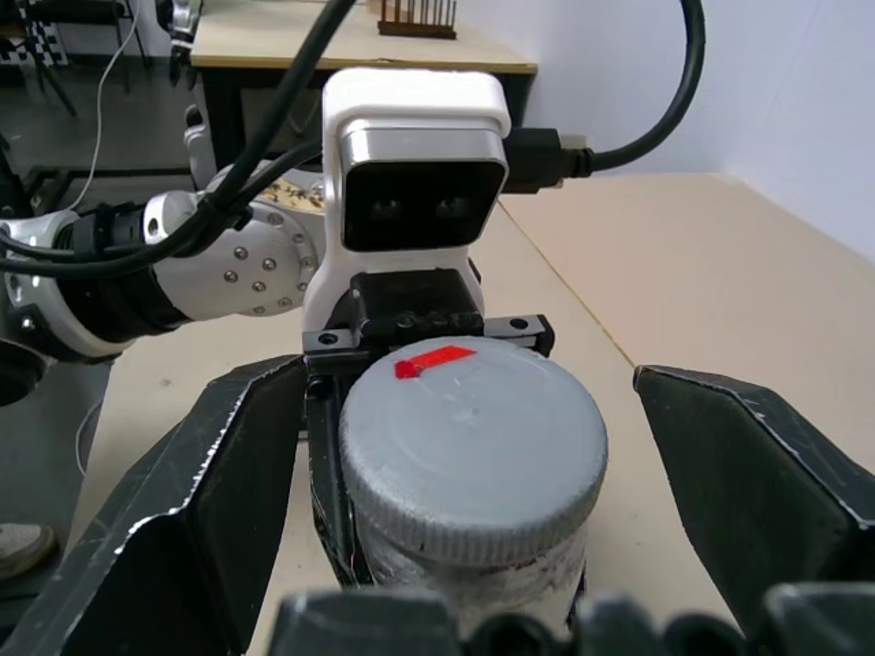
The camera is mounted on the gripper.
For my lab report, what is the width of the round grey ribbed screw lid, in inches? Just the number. 1.8
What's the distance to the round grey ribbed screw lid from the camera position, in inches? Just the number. 3.5
